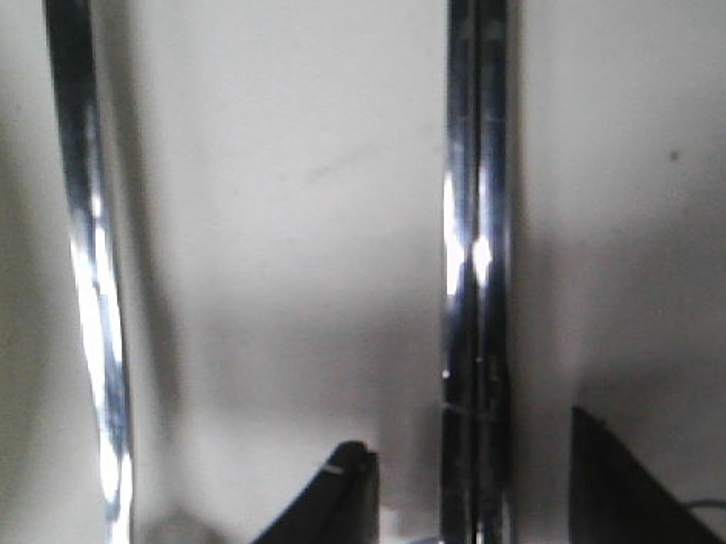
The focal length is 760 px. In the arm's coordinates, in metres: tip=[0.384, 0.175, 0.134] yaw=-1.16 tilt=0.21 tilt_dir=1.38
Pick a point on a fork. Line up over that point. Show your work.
Fork: at (93, 307)
Spot straight below the gripper: (493, 463)
Offset right in the image: about -0.067 m
Offset up in the image: about 0.027 m
Image right, in the arm's axes = (cos(yaw), sin(yaw)) = (cos(-1.16), sin(-1.16)) = (0.399, -0.917)
Image up, in the arm's axes = (-sin(yaw), cos(yaw)) = (0.917, 0.399)
Move = offset right * image right + offset up * image up = -0.067 * (0.399, -0.917) + 0.027 * (0.917, 0.399) = (-0.002, 0.072) m
New position = tip + move = (0.384, 0.175) + (-0.002, 0.072) = (0.382, 0.247) m
Distance to move = sqrt((-0.002)^2 + 0.072^2) = 0.072 m
Lined up before moving (within 0.02 m)? 0.072 >= 0.02, so no
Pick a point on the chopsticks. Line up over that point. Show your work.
Chopsticks: at (480, 290)
Spot straight below the gripper: (493, 463)
Offset right in the image: about -0.002 m
Offset up in the image: about 0.030 m
Image right, in the arm's axes = (cos(yaw), sin(yaw)) = (cos(-1.16), sin(-1.16)) = (0.399, -0.917)
Image up, in the arm's axes = (-sin(yaw), cos(yaw)) = (0.917, 0.399)
Move = offset right * image right + offset up * image up = -0.002 * (0.399, -0.917) + 0.030 * (0.917, 0.399) = (0.027, 0.014) m
New position = tip + move = (0.384, 0.175) + (0.027, 0.014) = (0.411, 0.189) m
Distance to move = sqrt(0.027^2 + 0.014^2) = 0.030 m
Lined up before moving (within 0.02 m)? 0.030 >= 0.02, so no
